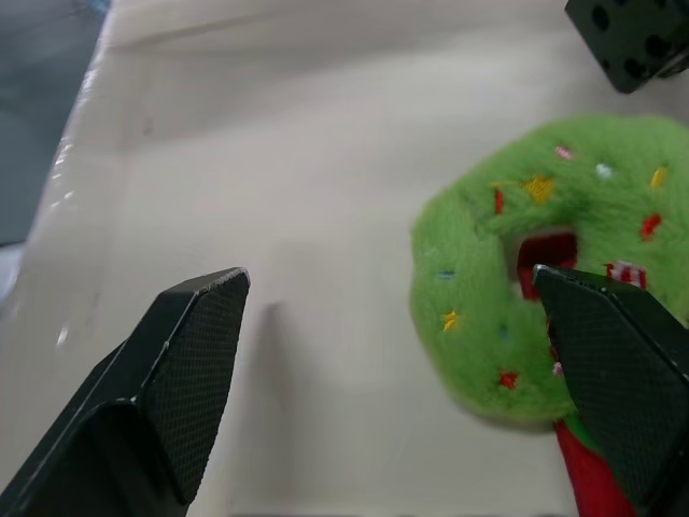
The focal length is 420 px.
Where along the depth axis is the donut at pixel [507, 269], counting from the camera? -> About 10.5 cm.
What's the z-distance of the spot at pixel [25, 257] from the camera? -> About 12.7 cm.
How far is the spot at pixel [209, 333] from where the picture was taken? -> About 7.8 cm.
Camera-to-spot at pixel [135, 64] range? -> About 16.6 cm.
